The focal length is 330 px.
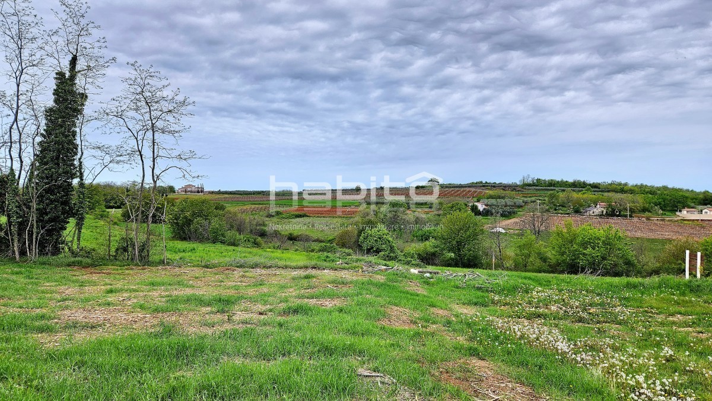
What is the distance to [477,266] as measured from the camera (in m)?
39.0

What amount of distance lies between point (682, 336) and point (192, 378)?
32.0 feet

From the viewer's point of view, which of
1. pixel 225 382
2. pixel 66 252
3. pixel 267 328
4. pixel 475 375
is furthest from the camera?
pixel 66 252

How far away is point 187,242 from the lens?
120 ft

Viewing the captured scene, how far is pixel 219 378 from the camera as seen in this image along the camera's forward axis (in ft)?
12.2

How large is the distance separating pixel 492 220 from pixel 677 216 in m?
50.8

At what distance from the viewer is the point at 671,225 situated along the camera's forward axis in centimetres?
5019

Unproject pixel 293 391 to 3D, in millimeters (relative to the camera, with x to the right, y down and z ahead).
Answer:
(-682, 2104, 3611)

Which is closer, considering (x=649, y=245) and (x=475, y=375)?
(x=475, y=375)

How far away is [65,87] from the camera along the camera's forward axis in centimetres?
1677

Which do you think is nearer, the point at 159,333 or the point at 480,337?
the point at 159,333

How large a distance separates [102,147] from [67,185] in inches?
133

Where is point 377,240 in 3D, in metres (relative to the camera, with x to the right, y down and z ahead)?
(2.23, 4.24, 34.81)

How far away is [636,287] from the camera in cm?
1260

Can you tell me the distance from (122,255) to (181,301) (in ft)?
38.7

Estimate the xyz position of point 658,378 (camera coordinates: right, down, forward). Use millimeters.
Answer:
(4517, 2659, 4898)

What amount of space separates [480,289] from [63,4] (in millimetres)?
22174

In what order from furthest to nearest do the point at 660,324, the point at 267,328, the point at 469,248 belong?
the point at 469,248 > the point at 660,324 > the point at 267,328

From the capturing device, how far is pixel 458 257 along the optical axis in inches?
1526

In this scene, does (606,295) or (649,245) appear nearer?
(606,295)

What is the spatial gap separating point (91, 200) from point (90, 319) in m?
15.6

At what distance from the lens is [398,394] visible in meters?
3.85

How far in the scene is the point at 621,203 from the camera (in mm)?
70125
